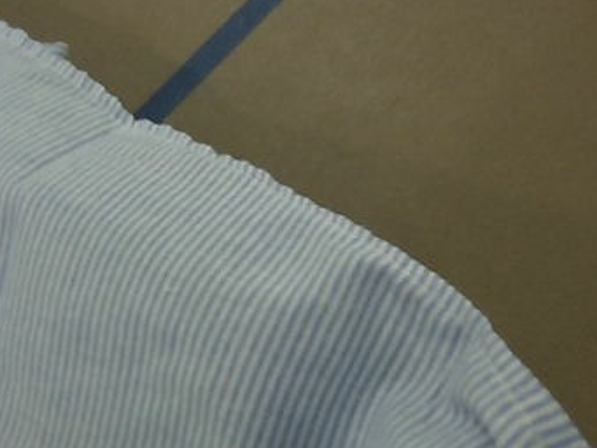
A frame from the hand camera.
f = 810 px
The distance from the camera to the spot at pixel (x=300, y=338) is 18cm.
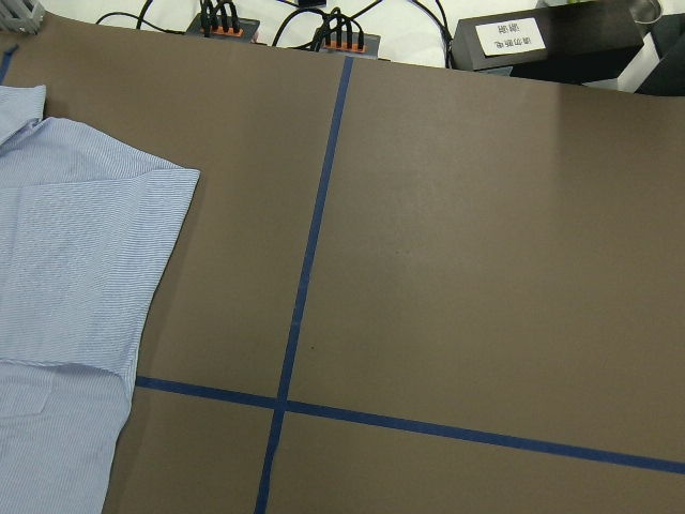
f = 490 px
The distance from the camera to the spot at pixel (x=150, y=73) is 58cm.
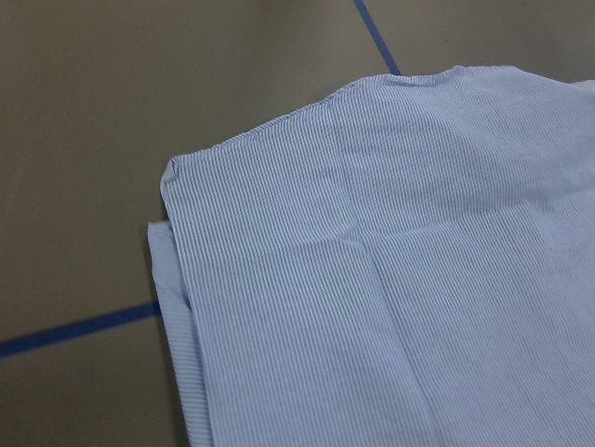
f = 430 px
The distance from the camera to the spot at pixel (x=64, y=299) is 27cm.
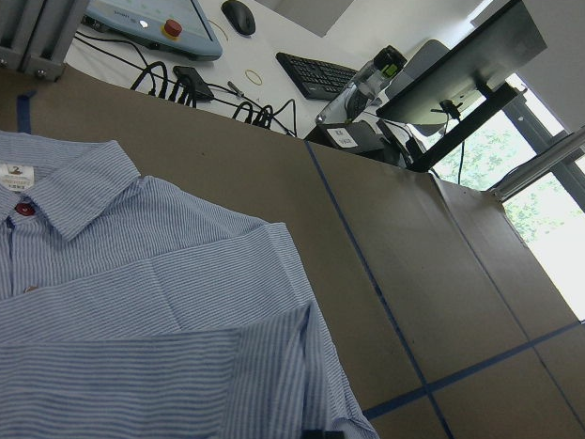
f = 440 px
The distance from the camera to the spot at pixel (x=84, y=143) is 40cm.
